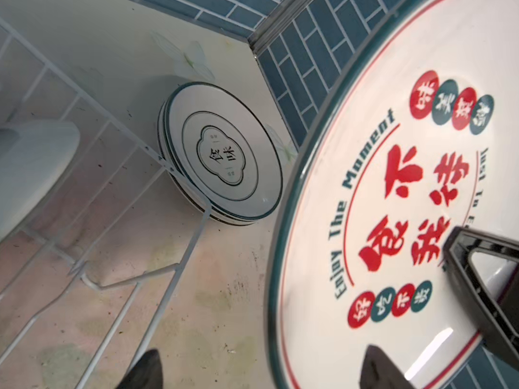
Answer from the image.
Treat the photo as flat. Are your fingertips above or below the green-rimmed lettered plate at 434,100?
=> below
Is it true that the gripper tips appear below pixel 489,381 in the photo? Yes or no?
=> no
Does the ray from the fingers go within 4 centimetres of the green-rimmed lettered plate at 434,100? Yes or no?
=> no
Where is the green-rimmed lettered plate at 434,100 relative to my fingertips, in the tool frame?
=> right: 7.4 centimetres; up: 5.4 centimetres; forward: 7.0 centimetres
